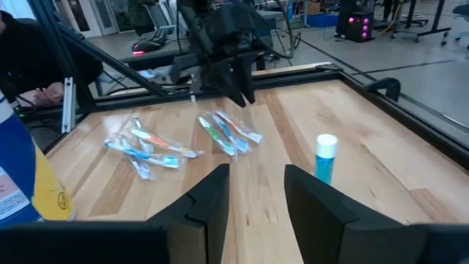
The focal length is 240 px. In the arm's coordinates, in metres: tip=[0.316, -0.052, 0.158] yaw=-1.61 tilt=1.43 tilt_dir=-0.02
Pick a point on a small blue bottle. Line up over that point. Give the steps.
Small blue bottle: at (326, 140)
Going straight down, the gripper lands: below the picture
Error right in the picture ~ 0.085 m
Error up in the picture ~ 0.147 m
Picture right, in the arm's axes = (cos(yaw), sin(yaw)) = (cos(-1.61), sin(-1.61)) = (-0.039, -0.999)
Picture up, in the arm's axes = (-sin(yaw), cos(yaw)) = (0.999, -0.039)
Move = error right * picture right + error up * picture up = 0.085 * (-0.039, -0.999) + 0.147 * (0.999, -0.039) = (0.144, -0.091) m
Goal = tip + move = (0.316, -0.052) + (0.144, -0.091) = (0.460, -0.143) m
Distance to move = sqrt(0.144**2 + (-0.091)**2) = 0.170 m
Lined up already (within 0.02 m)? 0.170 >= 0.02, so no
